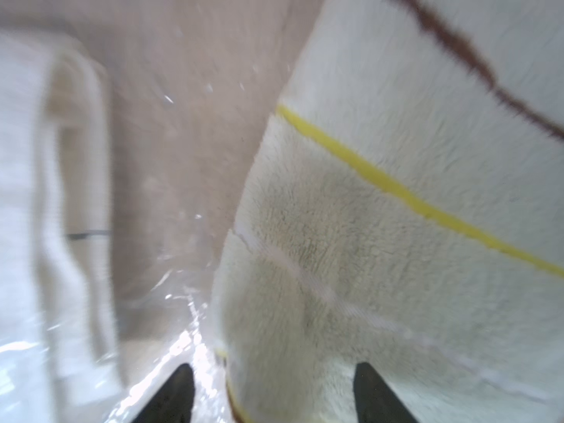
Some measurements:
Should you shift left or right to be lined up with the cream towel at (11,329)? Should be left.
